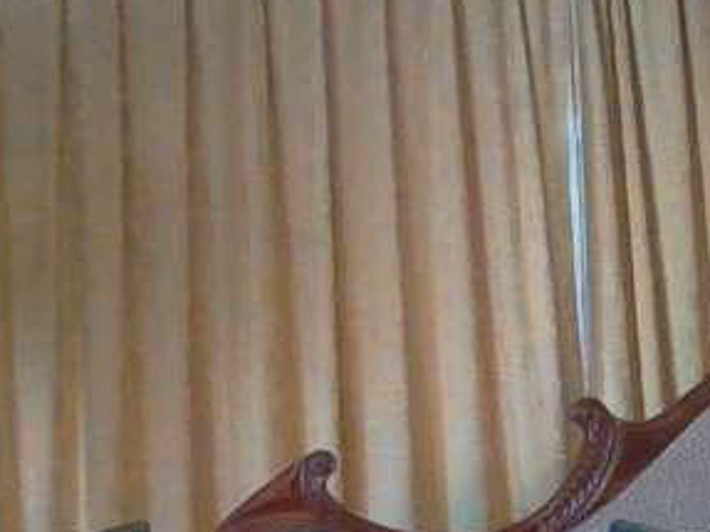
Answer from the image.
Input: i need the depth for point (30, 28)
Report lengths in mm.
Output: 2534 millimetres
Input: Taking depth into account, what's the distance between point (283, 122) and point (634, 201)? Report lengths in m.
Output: 0.941 metres
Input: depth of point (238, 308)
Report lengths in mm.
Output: 2483 millimetres
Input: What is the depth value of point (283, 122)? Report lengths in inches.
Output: 100.2 inches
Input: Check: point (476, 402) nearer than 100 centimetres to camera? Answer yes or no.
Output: no
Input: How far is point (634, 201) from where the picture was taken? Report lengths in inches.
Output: 101.5 inches
